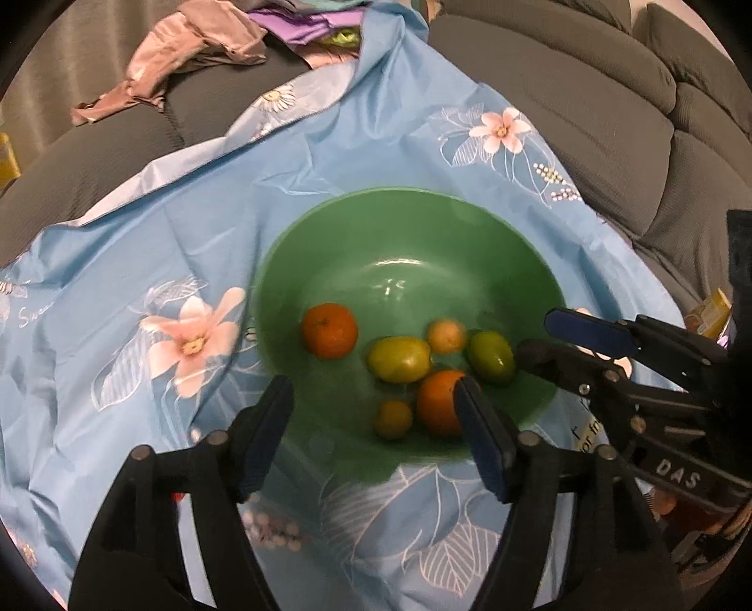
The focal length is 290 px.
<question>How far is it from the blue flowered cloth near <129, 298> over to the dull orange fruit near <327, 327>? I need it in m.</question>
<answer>0.25</answer>
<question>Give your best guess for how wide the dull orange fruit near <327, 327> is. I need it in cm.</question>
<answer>4</answer>
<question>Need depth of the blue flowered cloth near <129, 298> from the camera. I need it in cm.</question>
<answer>23</answer>
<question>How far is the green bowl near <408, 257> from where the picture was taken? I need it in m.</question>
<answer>0.26</answer>
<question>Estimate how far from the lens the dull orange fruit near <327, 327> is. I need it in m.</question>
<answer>0.20</answer>
